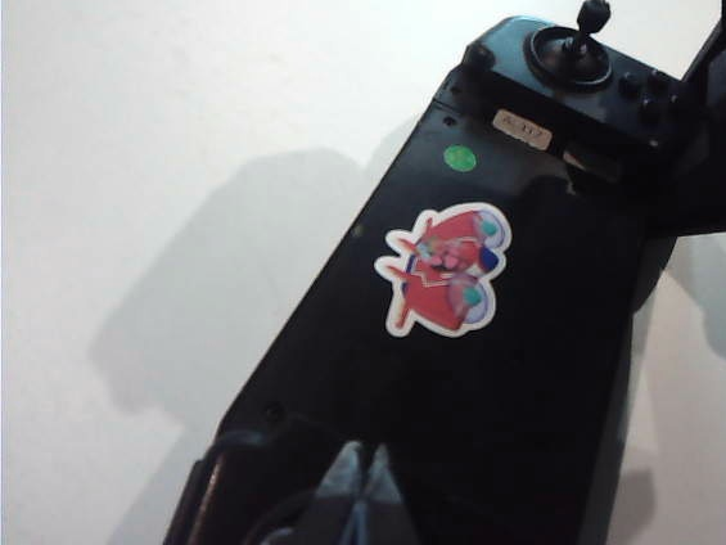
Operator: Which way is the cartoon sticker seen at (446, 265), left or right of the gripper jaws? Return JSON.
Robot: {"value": "right"}
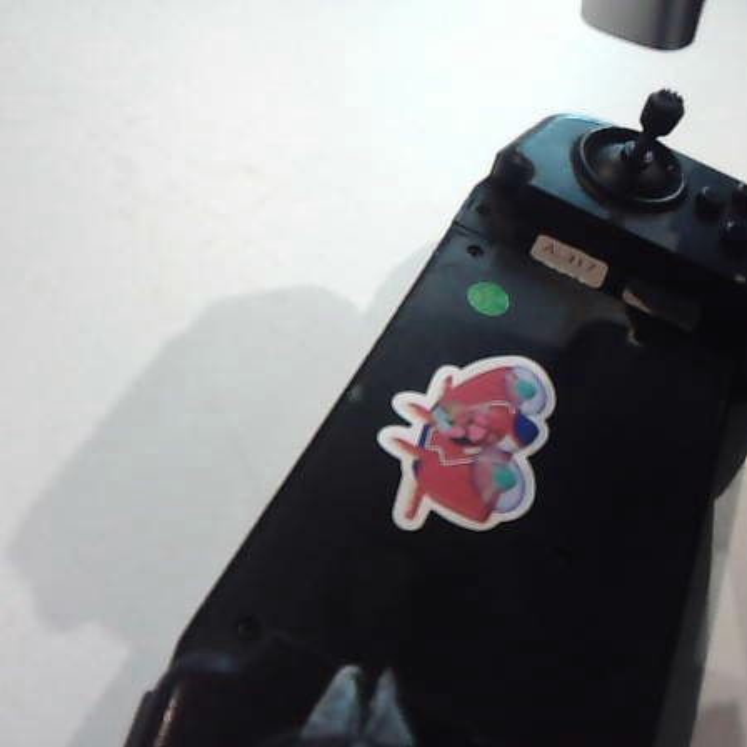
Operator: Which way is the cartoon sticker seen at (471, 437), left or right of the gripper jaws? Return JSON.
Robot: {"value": "right"}
